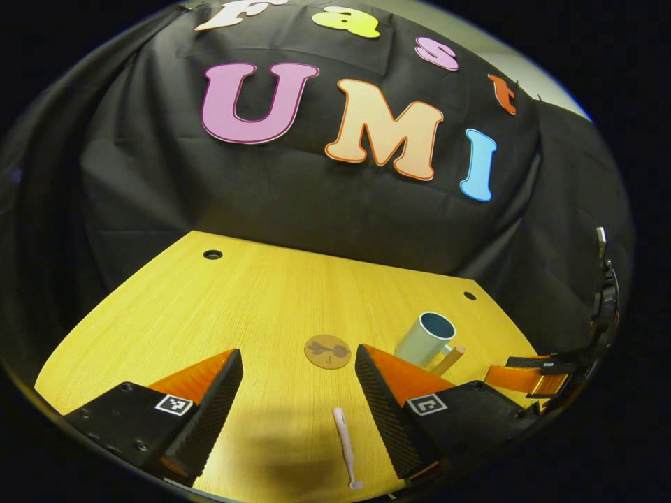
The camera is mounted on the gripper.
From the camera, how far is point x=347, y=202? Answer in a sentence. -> In camera coordinates, point x=347, y=202 has a depth of 0.577 metres.
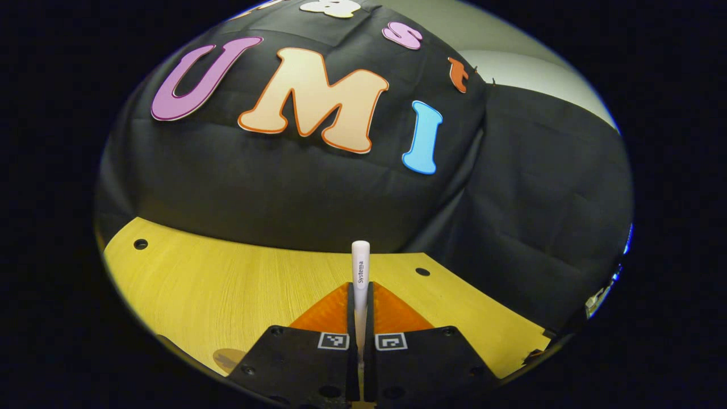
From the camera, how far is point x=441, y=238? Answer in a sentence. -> In camera coordinates, point x=441, y=238 has a depth of 0.691 metres.
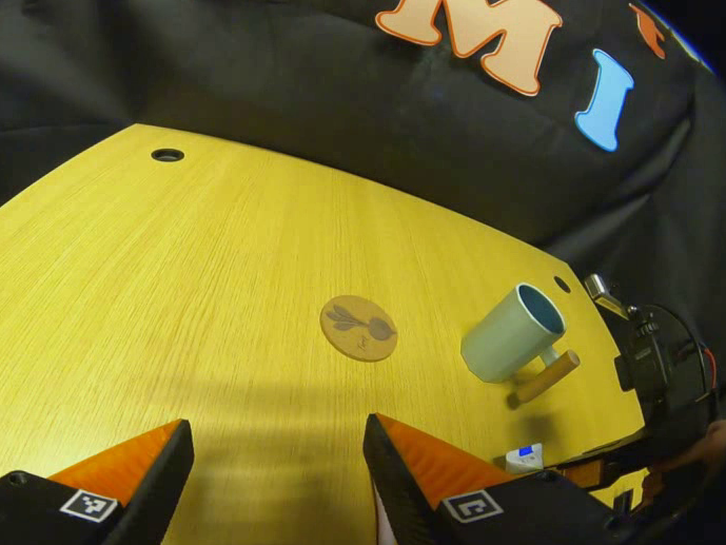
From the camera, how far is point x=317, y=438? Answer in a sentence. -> In camera coordinates, point x=317, y=438 has a depth of 0.194 metres.
